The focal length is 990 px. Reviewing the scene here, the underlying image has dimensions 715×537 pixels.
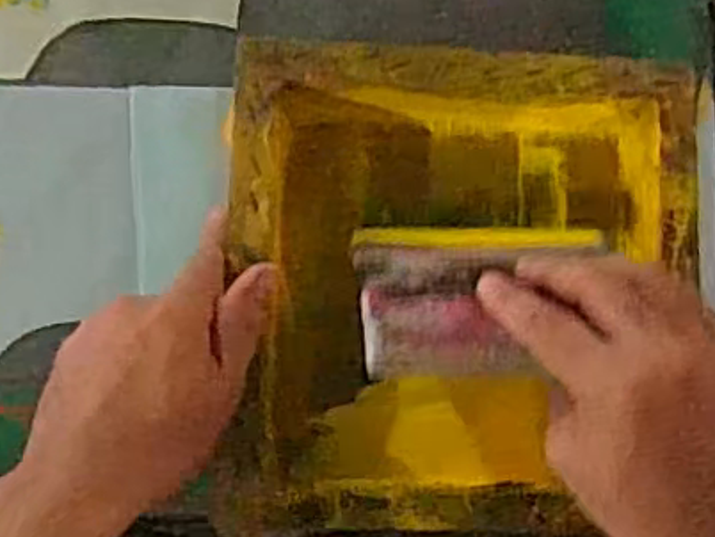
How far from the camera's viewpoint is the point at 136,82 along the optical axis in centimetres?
55.8

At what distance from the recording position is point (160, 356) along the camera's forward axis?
44.4 centimetres

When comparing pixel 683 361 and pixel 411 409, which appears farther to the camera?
pixel 411 409

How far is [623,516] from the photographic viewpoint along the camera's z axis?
40.0 centimetres

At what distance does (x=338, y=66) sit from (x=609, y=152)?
0.517 ft

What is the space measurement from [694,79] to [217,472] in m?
0.32

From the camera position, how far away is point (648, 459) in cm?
38.3

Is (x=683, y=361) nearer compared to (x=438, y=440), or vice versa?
(x=683, y=361)

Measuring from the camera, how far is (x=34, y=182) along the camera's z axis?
542 mm

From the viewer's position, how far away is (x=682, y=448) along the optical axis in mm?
385

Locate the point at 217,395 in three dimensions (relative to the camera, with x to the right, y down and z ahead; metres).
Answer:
(-0.063, 0.058, 0.455)

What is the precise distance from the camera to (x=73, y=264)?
534 mm

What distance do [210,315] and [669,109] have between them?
262mm

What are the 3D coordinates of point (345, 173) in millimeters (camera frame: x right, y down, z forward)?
(-6, -51, 548)

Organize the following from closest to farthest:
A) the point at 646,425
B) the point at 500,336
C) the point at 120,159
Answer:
the point at 646,425
the point at 500,336
the point at 120,159

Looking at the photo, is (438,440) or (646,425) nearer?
(646,425)

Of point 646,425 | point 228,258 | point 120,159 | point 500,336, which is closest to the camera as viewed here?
point 646,425

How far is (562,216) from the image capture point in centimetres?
55.0

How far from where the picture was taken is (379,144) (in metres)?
0.55

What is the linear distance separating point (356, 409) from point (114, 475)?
14.3 centimetres

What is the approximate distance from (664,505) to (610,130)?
0.24 metres

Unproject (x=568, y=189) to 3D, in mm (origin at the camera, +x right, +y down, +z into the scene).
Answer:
(118, -44, 553)

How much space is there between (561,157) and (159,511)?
0.28 m
